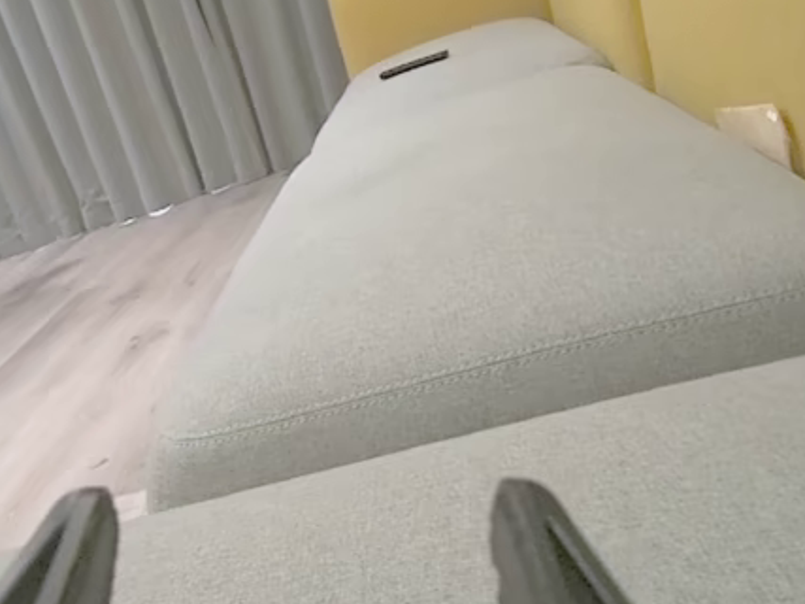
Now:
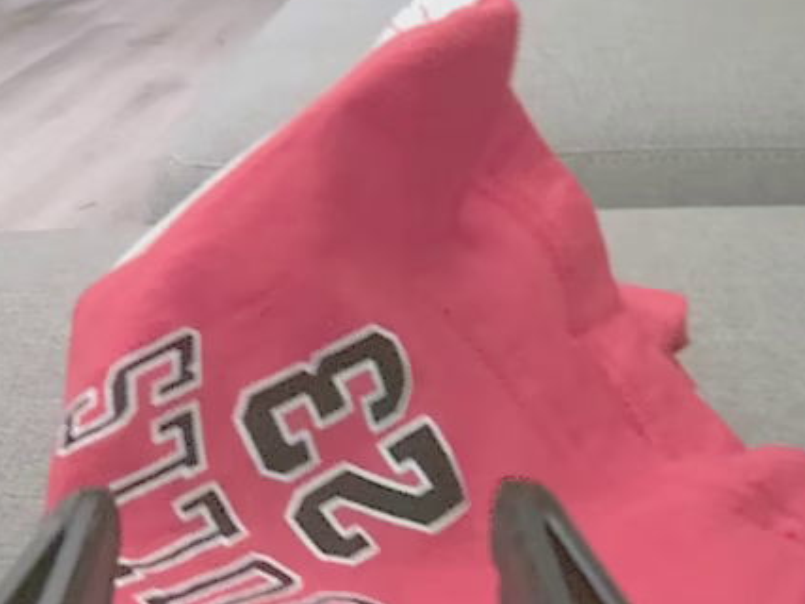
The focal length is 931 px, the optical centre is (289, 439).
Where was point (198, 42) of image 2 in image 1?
[172, 288]
